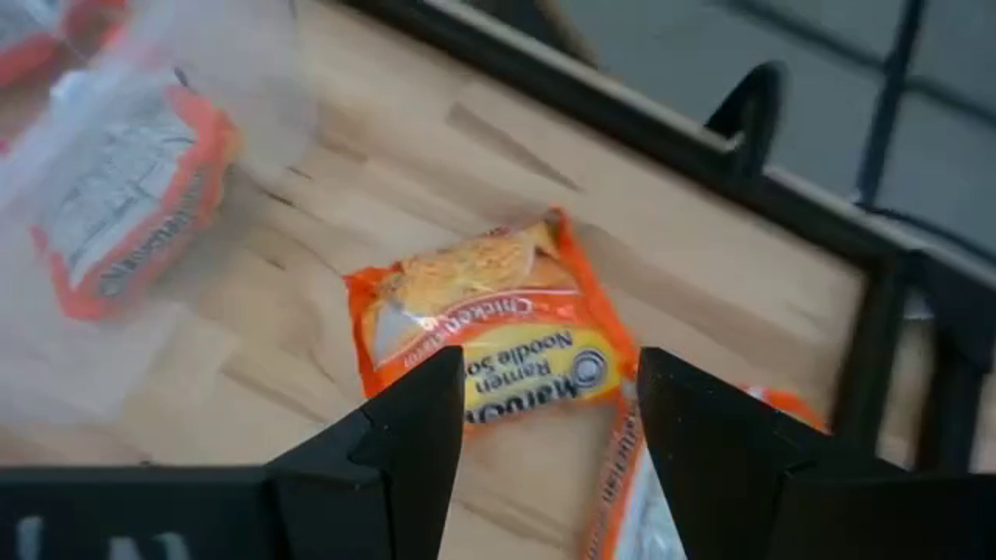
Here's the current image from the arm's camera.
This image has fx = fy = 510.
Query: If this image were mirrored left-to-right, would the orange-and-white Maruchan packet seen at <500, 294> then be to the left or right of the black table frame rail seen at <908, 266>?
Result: Right
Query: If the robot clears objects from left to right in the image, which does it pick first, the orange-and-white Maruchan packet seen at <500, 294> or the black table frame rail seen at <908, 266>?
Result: The orange-and-white Maruchan packet
